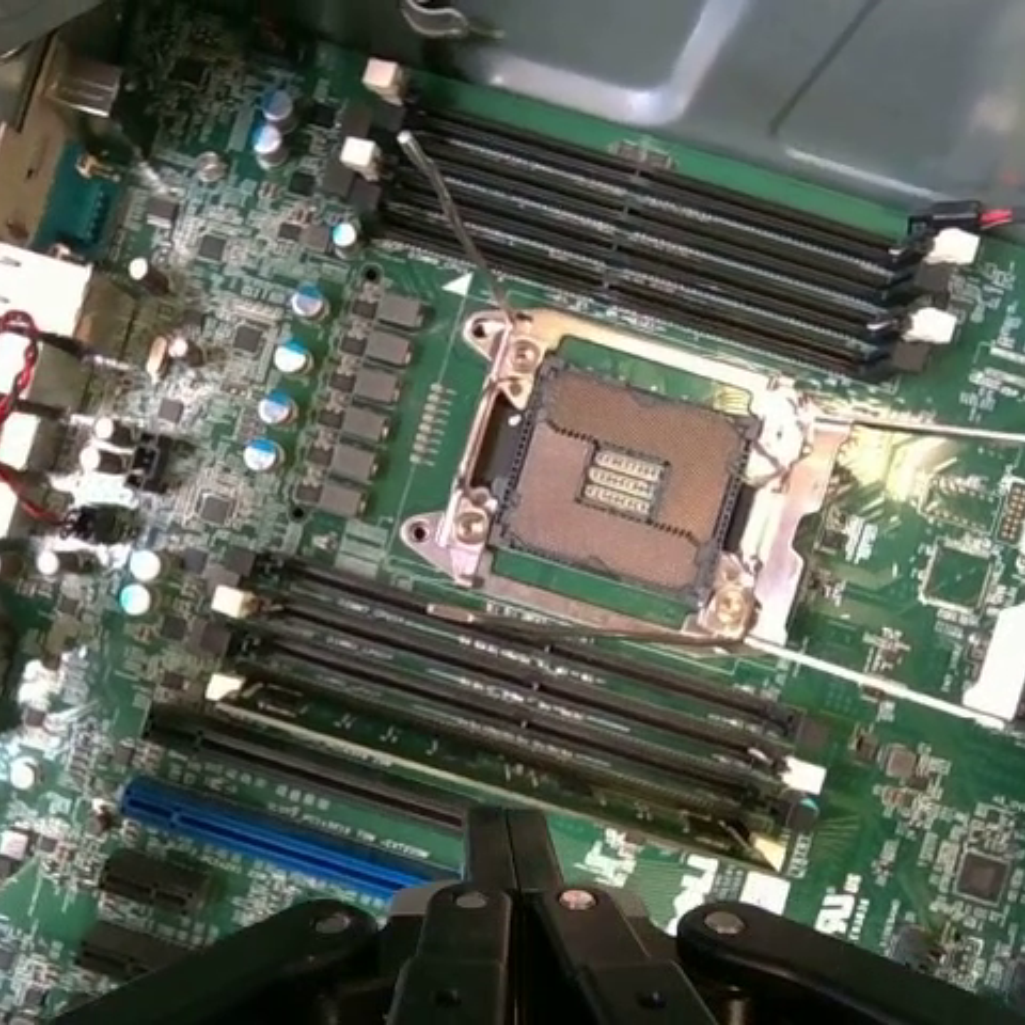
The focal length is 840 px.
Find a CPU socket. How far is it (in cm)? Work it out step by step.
Position in the image: (626, 470)
Opposite edges: (516, 450), (728, 511)
Size in pixels = sqrt((728 - 516)^2 + (511 - 450)^2) = 221 px
Actual size: about 5.8 cm
Depth = focal length * actual size / size in pixels = 840 * 5.8 / 221 = 22.0 cm
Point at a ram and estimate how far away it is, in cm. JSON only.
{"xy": [381, 724], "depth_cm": 21.9}
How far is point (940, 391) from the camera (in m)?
0.221
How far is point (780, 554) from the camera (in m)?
0.211
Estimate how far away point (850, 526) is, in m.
0.222
